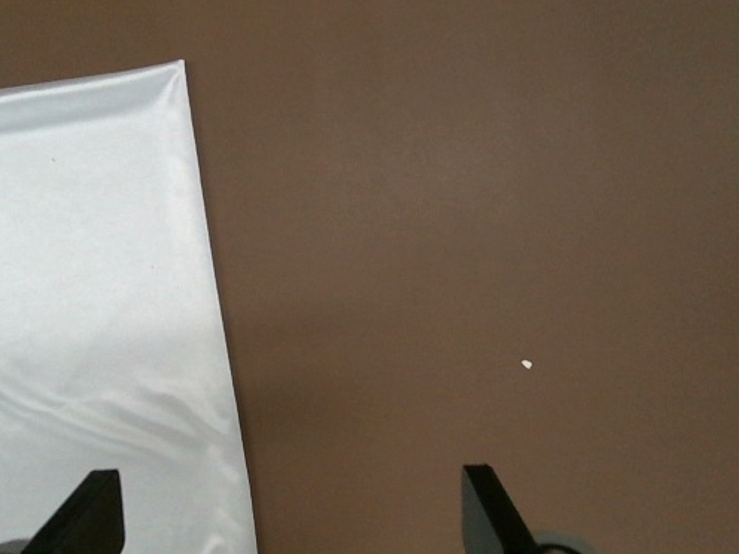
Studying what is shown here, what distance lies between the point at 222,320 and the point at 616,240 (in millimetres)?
401

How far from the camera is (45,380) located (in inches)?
22.50

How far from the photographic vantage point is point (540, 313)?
58.9 centimetres

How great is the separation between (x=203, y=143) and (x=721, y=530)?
0.656m

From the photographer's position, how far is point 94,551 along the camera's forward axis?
12.8cm

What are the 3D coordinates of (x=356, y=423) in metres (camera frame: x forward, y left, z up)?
(0.590, 0.013, -0.149)

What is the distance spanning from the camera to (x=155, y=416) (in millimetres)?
579

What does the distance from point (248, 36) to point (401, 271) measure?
0.278 m

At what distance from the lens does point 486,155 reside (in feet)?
1.885

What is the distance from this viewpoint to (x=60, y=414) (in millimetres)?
575

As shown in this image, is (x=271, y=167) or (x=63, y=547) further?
(x=271, y=167)

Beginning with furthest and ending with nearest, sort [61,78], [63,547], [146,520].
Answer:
1. [146,520]
2. [61,78]
3. [63,547]

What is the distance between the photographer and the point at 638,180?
1.911 feet

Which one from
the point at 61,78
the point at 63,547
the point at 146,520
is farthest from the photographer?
the point at 146,520

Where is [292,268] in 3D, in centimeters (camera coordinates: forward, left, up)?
(57.6, 7.7, 0.8)

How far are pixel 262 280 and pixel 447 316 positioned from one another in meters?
0.189

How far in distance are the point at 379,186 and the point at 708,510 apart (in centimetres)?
47.0

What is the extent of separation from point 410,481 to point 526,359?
17.2 cm

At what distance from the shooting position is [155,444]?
581mm

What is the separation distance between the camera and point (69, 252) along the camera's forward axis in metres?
0.563

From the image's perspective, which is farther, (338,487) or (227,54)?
(338,487)

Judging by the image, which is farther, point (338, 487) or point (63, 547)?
point (338, 487)

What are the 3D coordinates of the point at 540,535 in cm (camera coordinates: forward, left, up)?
(60.5, -17.4, -26.5)
